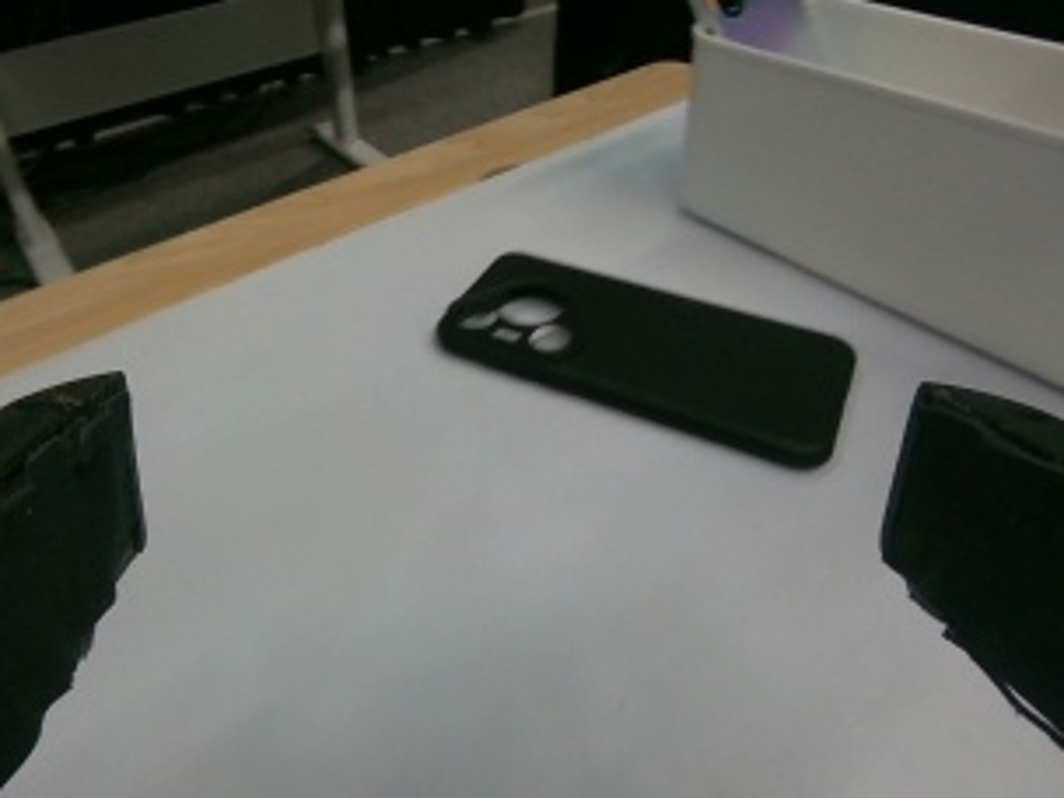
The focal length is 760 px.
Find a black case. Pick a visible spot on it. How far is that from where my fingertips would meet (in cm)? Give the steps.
Where the fingertips would meet: pixel (510, 423), depth ≈ 11.2 cm
Black case: pixel (652, 355), depth ≈ 30.8 cm
Forward = object depth - fingertip depth = 30.8 - 11.2 = 19.6 cm
Right of the fingertips ≈ 7.6 cm
Down from the fingertips ≈ -1.6 cm
Straight-line distance = √(forward² + right² + down²) = √(19.6² + 7.6² + (-1.6)²) = 21.1 cm
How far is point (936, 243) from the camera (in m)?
0.305
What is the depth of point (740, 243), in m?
0.385
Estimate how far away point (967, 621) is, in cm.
7.9
